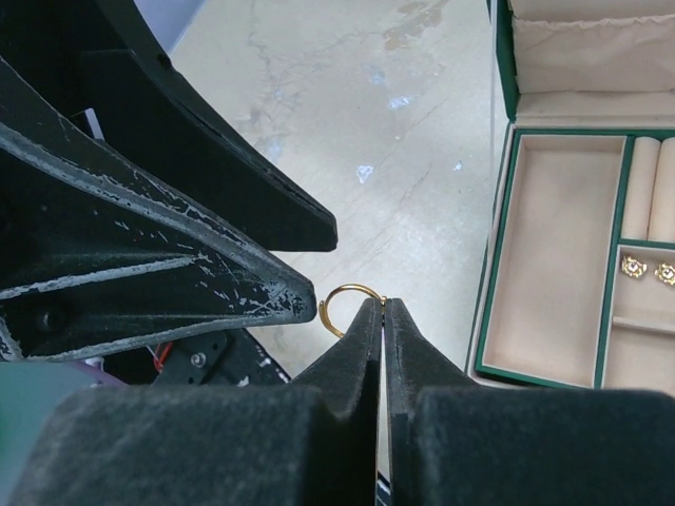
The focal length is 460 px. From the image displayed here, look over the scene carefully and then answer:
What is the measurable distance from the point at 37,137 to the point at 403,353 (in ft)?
0.296

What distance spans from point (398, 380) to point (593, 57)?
24.3cm

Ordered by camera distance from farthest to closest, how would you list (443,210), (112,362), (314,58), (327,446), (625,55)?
1. (112,362)
2. (314,58)
3. (443,210)
4. (625,55)
5. (327,446)

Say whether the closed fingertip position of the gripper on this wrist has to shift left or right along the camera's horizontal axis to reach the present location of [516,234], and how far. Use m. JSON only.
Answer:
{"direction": "right", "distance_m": 0.100}

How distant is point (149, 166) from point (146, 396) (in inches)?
5.54

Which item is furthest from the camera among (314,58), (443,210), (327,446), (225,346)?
(314,58)

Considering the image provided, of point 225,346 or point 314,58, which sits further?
point 314,58

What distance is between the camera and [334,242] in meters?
0.168

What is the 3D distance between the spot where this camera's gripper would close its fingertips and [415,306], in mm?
212

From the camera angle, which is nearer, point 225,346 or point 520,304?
point 520,304

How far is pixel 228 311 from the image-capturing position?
0.136 metres

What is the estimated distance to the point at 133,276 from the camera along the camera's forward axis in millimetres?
132

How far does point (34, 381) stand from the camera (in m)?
0.557

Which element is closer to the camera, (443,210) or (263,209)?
(263,209)

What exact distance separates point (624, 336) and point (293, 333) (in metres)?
0.260

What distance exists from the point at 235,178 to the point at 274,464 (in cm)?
13.7

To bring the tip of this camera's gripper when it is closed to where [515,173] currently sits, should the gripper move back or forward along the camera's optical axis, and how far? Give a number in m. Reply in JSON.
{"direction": "forward", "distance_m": 0.130}

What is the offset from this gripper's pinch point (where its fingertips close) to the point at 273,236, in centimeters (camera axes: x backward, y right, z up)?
(-2.1, -3.8, 2.3)

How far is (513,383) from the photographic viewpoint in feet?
0.842

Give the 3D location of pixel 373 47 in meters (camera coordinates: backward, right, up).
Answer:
(-0.431, 0.035, 0.193)

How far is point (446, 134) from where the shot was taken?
0.373 m

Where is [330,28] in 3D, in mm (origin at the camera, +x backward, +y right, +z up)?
(-464, -6, 225)

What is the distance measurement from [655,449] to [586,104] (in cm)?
28.7

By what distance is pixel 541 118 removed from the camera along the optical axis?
27.5 centimetres

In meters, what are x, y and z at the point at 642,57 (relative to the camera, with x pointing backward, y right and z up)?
(-0.228, 0.163, 0.105)

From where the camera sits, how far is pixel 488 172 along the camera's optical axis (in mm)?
347

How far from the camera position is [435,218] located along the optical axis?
0.361m
